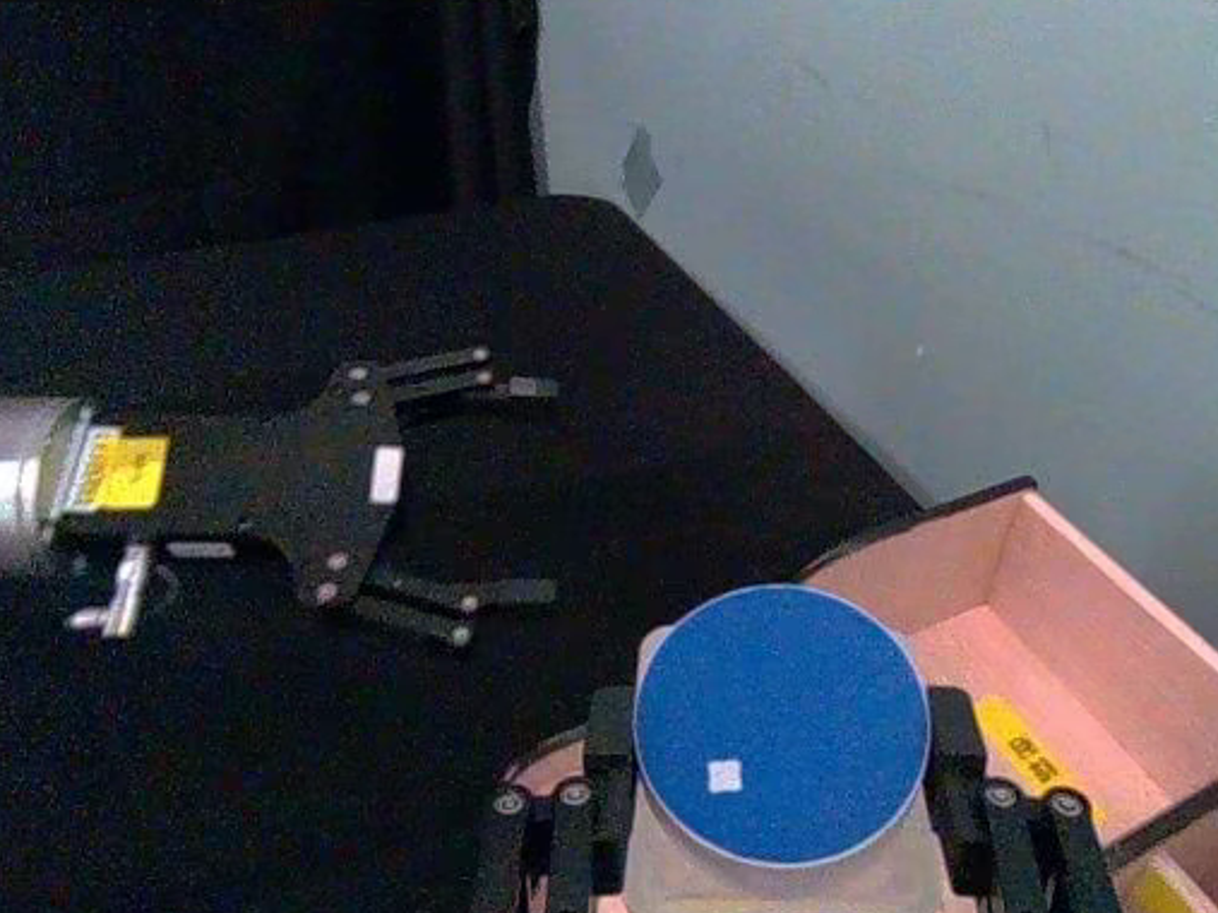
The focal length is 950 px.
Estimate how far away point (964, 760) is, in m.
0.14
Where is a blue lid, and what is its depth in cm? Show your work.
Position in the image: (781, 707)
Edge pixels: (635, 726), (928, 726)
Size in pixels = 928 − 635 = 293 px
Real size ≈ 4.5 cm
Depth = focal length × real size ÷ size in pixels = 950 × 4.5 ÷ 293 = 14.6 cm
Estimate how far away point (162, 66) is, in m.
0.70
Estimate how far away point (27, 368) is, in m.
0.56
